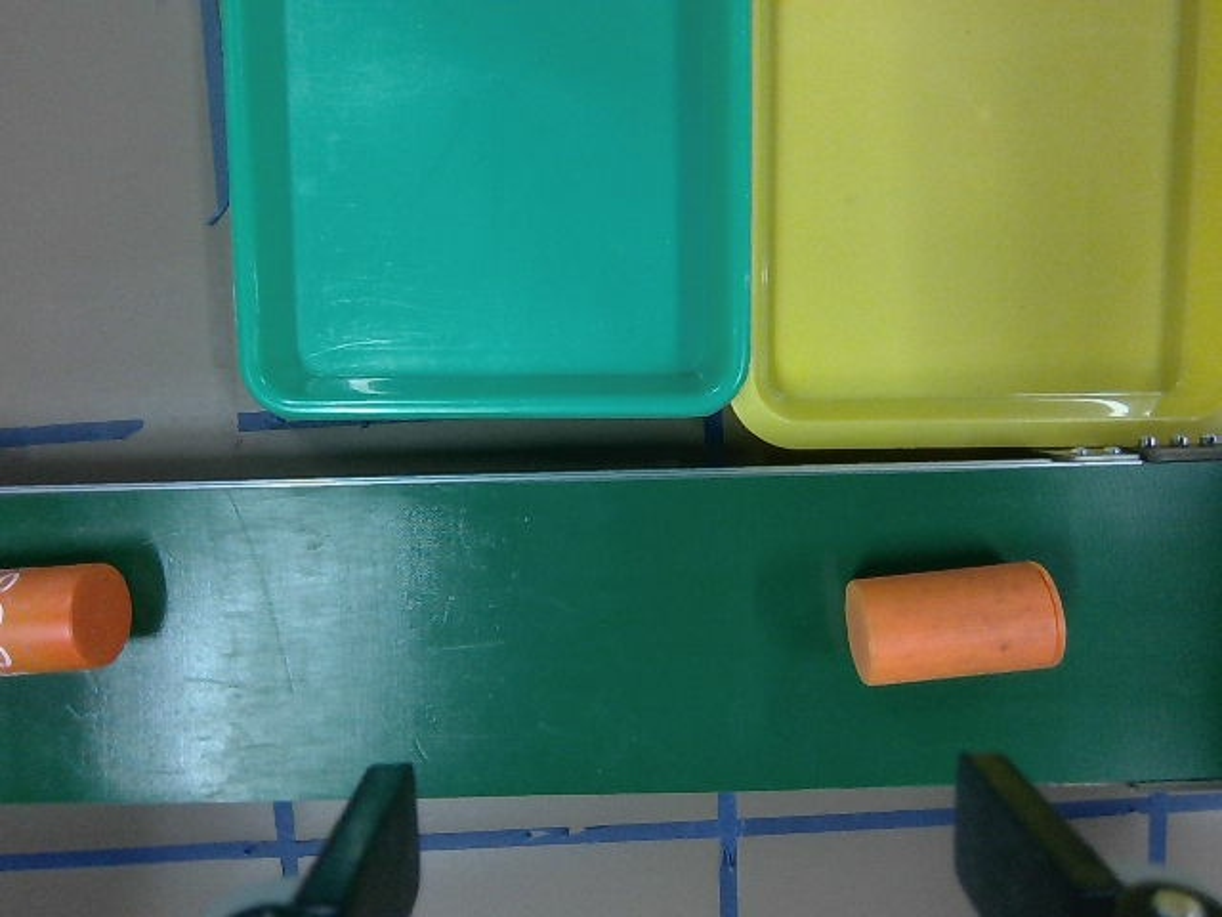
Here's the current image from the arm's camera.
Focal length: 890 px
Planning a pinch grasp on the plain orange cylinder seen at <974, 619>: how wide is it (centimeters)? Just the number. 4.6
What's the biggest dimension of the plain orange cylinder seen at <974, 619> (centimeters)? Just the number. 9.1
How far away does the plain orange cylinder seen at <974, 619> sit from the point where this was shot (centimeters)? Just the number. 38.3
